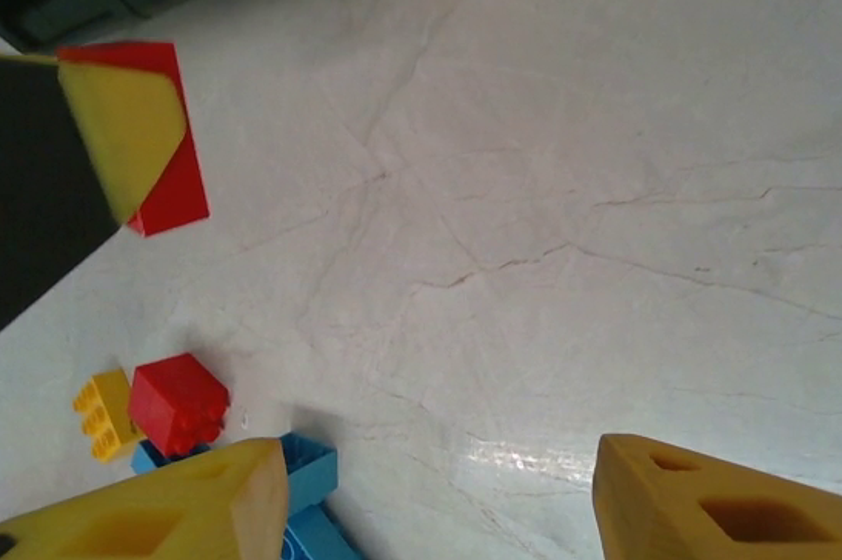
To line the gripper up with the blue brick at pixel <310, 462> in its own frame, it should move 0.06m left and 0.13m down.
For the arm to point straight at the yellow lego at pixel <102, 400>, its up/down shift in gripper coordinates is 0.18m down.
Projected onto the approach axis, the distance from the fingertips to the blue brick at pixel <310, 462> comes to 0.13m.
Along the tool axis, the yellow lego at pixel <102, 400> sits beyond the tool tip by 0.22m.
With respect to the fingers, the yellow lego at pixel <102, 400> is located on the left.
